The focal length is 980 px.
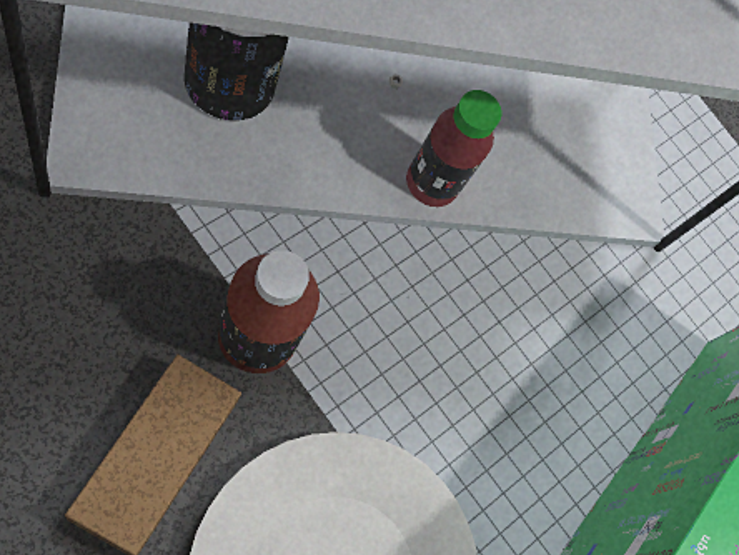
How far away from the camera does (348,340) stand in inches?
28.08

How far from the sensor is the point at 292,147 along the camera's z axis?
0.741 metres

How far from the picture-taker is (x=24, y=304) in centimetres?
67.4

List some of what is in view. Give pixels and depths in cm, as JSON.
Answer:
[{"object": "bottle", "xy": [453, 149], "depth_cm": 67.1}, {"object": "box", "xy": [153, 457], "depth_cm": 63.0}]

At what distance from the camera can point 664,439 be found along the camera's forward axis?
0.682 metres

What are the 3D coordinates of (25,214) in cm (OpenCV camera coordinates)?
(-23.2, -4.3, 69.5)

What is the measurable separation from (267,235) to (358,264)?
7.0 centimetres

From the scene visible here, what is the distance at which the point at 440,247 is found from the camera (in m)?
0.754

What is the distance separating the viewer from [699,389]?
70.0 centimetres

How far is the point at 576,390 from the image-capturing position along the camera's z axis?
739 millimetres

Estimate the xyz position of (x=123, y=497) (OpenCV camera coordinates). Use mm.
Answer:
(-149, 134, 618)

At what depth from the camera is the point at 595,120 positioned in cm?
81.1

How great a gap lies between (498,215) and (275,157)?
0.578 feet
